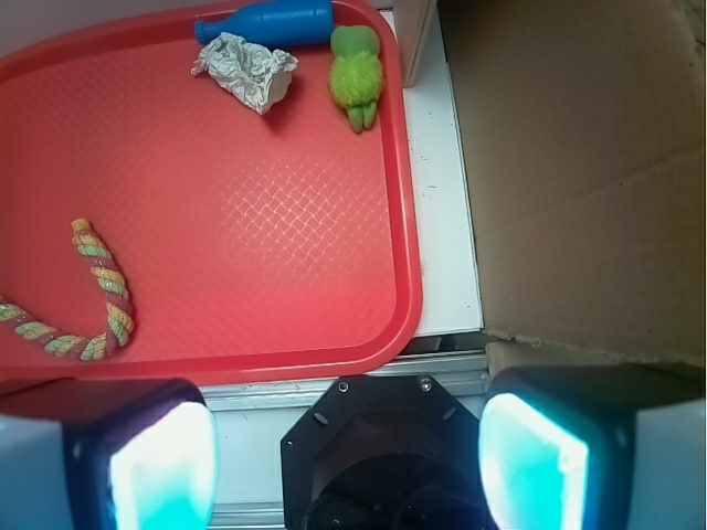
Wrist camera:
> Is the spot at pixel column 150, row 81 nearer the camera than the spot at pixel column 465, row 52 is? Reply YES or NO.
NO
